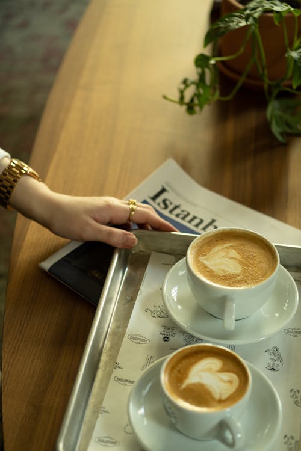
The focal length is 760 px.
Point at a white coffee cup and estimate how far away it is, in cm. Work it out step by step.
Position in the image: (232, 272)
Opposite edges: (230, 329), (233, 227)
Apparent size = √((233 - 230)² + (329 - 227)²) = 102 px
Physical size ≈ 11.5 cm
Distance from the camera = focal length × physical size / apparent size = 760 × 11.5 / 102 = 85.7 cm
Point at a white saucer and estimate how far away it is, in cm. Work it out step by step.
Position in the image: (214, 325)
Opposite edges: (164, 305), (293, 315)
Apparent size = √((293 - 164)² + (315 - 305)²) = 129 px
Physical size ≈ 14.7 cm
Distance from the camera = focal length × physical size / apparent size = 760 × 14.7 / 129 = 86.6 cm
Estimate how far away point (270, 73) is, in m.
1.217
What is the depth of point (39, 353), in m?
0.893
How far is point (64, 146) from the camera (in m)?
1.224
